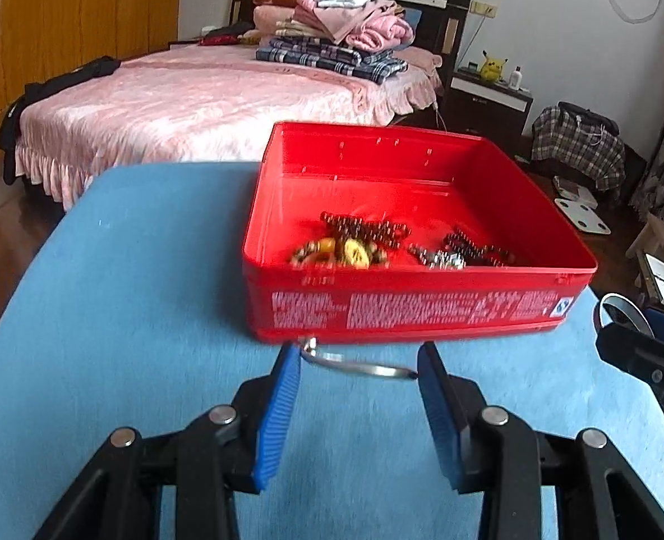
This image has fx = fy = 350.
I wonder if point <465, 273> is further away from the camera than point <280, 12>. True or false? False
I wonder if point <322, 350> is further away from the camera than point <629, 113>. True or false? False
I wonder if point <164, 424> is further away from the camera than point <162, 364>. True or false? False
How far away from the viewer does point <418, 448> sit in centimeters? About 16.8 centimeters
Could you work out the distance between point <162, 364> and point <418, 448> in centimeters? About 16.0 centimeters
